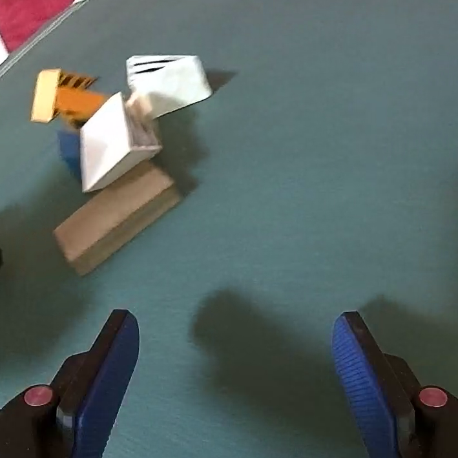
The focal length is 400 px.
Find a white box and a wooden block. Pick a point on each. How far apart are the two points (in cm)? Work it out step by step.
White box: pixel (119, 138), depth ~ 17.6 cm
Wooden block: pixel (143, 194), depth ~ 17.7 cm
Gap across the image ~ 2.8 cm
Depth gap = 17.7 - 17.6 = 0.1 cm
Distance = sqrt(gap across the image**2 + depth gap**2) = sqrt(2.8**2 + 0.1**2) = 2.8 cm
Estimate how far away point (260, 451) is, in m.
0.108
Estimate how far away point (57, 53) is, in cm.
39.6
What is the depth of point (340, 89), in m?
0.215
